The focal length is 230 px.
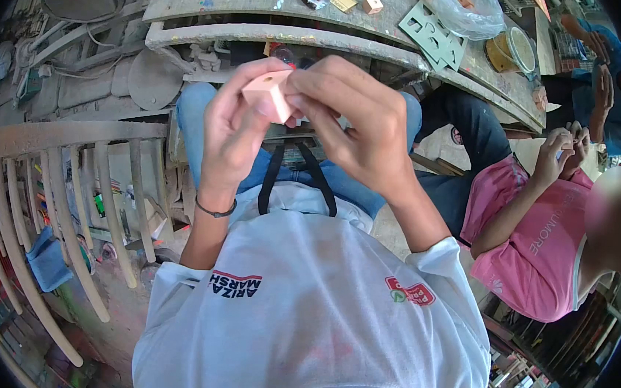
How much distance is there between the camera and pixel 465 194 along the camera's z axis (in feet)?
1.993

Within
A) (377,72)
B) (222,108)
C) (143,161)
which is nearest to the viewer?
(222,108)

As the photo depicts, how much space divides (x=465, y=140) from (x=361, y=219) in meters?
0.486

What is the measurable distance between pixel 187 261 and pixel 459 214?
692 mm

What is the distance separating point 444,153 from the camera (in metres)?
1.130

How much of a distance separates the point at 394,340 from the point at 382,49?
0.513m

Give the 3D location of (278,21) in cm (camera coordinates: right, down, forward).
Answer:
(-9.8, -54.3, 55.7)

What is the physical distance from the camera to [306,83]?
13.0 centimetres

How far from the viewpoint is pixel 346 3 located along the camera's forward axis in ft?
1.136

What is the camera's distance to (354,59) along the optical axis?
67.5cm

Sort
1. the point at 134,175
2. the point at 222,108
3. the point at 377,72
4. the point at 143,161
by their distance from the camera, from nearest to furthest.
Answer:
the point at 222,108, the point at 134,175, the point at 143,161, the point at 377,72

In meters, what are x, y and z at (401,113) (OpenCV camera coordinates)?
(0.060, -0.053, 0.135)

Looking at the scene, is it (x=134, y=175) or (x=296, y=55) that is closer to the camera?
(x=134, y=175)

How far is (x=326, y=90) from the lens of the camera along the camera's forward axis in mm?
125

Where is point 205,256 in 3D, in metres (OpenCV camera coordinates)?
(-0.138, 0.084, 0.271)

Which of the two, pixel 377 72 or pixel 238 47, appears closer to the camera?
pixel 238 47

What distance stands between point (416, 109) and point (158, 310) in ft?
1.950

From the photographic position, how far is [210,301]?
189 millimetres

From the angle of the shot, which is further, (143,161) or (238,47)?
(143,161)

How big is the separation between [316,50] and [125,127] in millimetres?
626

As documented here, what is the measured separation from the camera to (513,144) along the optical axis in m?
1.214

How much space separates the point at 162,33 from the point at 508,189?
98.1 cm

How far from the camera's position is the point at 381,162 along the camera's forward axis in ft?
0.493
